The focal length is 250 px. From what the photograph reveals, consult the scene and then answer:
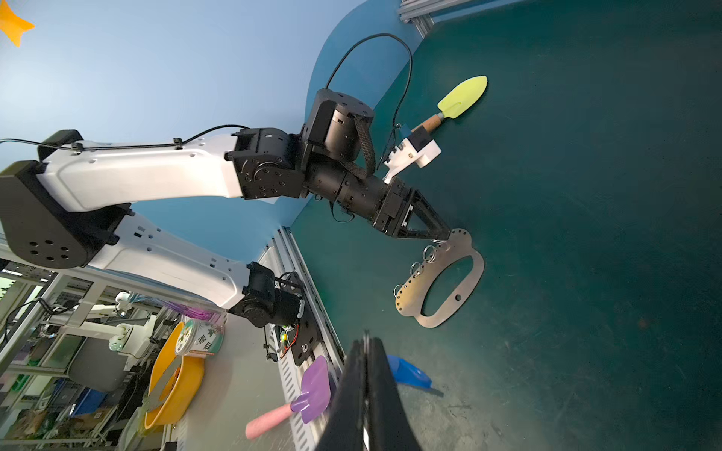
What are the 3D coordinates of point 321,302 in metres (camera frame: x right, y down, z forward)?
(-0.086, 0.185, 0.515)

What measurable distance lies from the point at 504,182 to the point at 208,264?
0.460 metres

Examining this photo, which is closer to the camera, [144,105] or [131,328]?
[144,105]

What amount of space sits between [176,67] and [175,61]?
0.038ft

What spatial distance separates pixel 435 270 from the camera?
0.376 meters

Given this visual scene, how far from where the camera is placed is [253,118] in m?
0.655

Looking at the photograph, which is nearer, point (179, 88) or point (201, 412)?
point (179, 88)

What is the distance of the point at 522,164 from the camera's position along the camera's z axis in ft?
1.192

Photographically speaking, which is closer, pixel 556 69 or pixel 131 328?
pixel 556 69

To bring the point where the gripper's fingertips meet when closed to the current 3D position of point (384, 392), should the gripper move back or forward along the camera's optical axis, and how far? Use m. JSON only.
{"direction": "back", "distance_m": 0.027}

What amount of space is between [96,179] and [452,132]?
0.507 metres

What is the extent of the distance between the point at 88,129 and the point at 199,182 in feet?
1.587

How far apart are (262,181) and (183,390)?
2.196 feet

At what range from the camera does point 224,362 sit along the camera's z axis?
0.646 metres

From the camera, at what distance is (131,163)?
9.83 inches

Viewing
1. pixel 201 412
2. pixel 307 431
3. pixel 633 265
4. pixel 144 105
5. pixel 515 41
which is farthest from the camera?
pixel 201 412

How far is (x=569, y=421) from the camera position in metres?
0.225

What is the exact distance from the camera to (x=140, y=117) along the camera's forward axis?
55.4 cm

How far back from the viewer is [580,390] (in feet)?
0.752

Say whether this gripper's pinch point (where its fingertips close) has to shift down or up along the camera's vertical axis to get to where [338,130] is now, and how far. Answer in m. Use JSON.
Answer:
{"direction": "up", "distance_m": 0.130}

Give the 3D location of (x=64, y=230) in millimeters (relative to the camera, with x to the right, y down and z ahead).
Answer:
(-305, 25, 258)

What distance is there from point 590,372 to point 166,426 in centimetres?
94.8

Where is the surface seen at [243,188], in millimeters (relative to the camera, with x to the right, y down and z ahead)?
(-135, -18, 286)

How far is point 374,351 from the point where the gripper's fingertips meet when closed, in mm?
14

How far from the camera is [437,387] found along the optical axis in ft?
1.002

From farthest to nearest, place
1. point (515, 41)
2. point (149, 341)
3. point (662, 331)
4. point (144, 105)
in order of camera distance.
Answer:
point (149, 341) → point (144, 105) → point (515, 41) → point (662, 331)

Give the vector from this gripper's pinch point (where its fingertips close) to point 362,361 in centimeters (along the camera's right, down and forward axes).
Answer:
(0.1, -0.6, -1.7)
